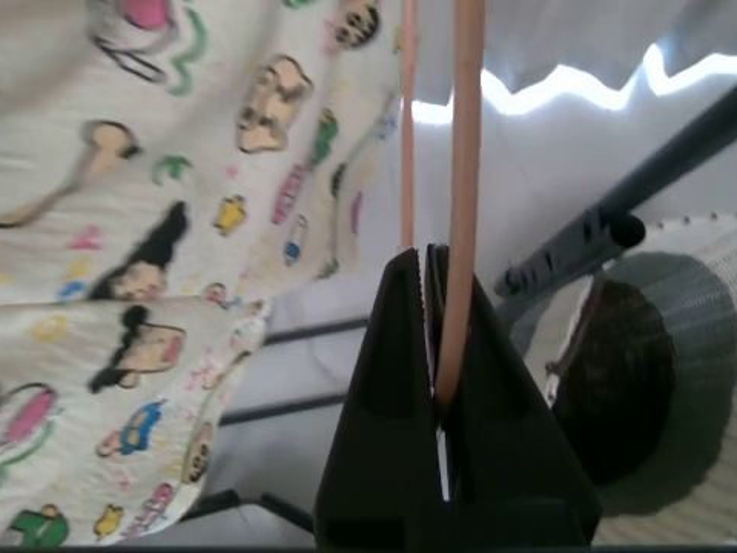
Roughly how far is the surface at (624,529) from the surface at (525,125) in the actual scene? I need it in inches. 32.2 inches
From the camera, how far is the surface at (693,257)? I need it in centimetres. 74.8 centimetres
